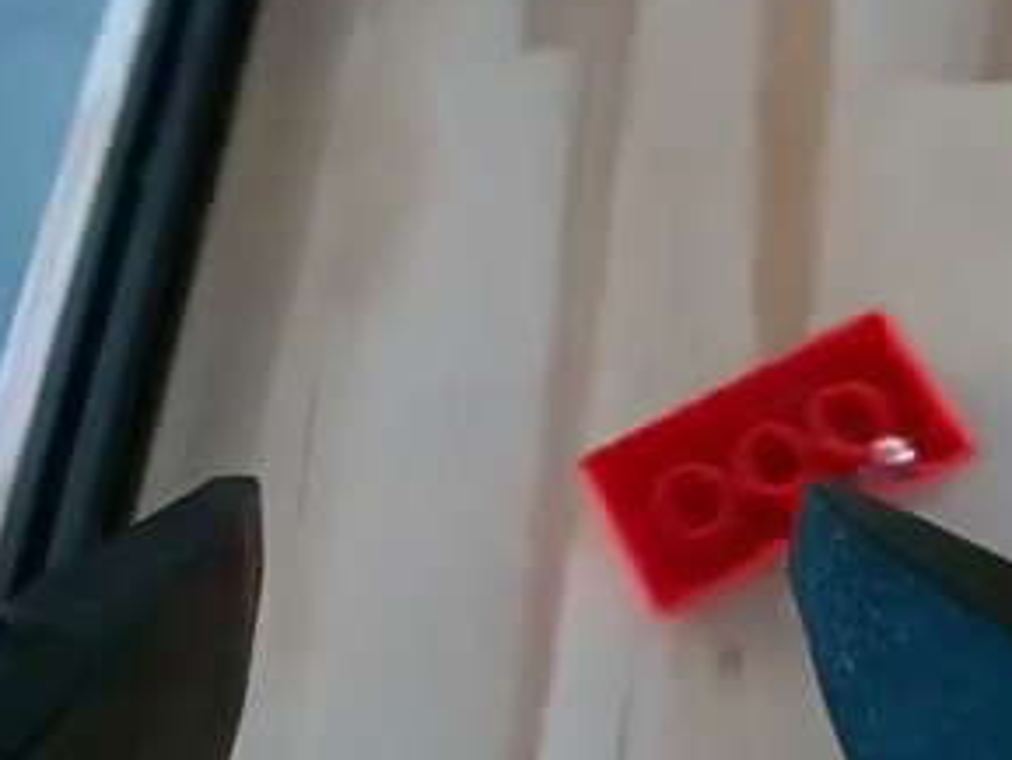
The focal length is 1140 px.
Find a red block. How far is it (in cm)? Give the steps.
Pixel: (698, 485)
Opposite edges: (620, 539), (929, 380)
Size in pixels = √((929 - 620)² + (539 - 380)²) = 348 px
True size ≈ 6.3 cm
Distance from the camera = focal length · true size / size in pixels = 1140 · 6.3 / 348 = 20.6 cm
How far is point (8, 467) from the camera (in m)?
0.249
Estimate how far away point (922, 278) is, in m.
0.234
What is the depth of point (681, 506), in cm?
21.0
